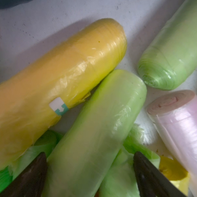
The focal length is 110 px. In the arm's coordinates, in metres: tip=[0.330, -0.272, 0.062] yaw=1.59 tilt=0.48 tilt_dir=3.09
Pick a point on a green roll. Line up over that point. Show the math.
Green roll: at (97, 122)
Where the gripper would land: (89, 159)
Offset right in the picture ≈ 0.008 m
Offset up in the picture ≈ 0.029 m
Picture right, in the arm's axes = (cos(yaw), sin(yaw)) = (cos(1.59), sin(1.59)) = (-0.019, 1.000)
Picture up, in the arm's axes = (-sin(yaw), cos(yaw)) = (-1.000, -0.019)
Move = offset right × picture right + offset up × picture up = 0.008 × (-0.019, 1.000) + 0.029 × (-1.000, -0.019) = (-0.029, 0.007) m
Goal = tip + move = (0.330, -0.272) + (-0.029, 0.007) = (0.301, -0.265) m
Length of the move = √((-0.029)² + 0.007²) = 0.030 m
Lined up before the move (within 0.02 m)? 0.030 ≥ 0.02, so no
